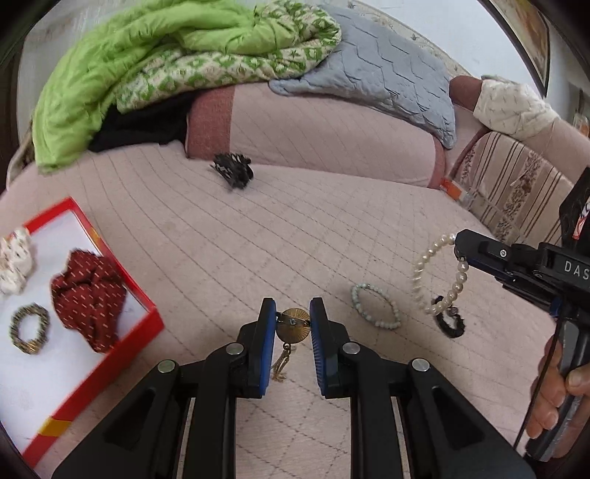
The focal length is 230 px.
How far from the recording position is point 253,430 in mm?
117

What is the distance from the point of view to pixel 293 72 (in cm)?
40.3

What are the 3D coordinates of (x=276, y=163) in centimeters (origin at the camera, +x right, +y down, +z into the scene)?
(-3.9, -18.9, 49.3)

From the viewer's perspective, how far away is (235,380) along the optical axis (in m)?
0.068

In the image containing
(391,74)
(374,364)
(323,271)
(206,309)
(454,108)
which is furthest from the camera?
(454,108)

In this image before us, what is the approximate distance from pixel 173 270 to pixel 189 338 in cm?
7.7

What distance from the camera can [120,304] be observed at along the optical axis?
0.141 m

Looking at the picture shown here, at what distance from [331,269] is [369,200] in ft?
0.764

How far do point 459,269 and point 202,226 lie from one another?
0.890 ft

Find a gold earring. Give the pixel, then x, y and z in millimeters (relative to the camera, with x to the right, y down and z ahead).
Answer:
[293, 326], at (0, 45, 121)

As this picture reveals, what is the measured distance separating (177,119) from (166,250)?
38.8 centimetres

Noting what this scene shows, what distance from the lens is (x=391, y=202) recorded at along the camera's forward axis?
456mm

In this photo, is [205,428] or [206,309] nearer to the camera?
[205,428]

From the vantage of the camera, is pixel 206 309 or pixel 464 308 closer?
pixel 206 309

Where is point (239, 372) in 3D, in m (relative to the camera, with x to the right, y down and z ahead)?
(-0.020, 0.046, 0.072)

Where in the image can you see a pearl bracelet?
(439, 273)

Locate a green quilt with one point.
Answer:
[140, 55]

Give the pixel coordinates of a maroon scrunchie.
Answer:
(89, 295)

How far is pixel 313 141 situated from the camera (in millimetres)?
486

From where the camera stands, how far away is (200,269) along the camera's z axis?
0.214 m

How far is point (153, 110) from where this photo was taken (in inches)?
14.51
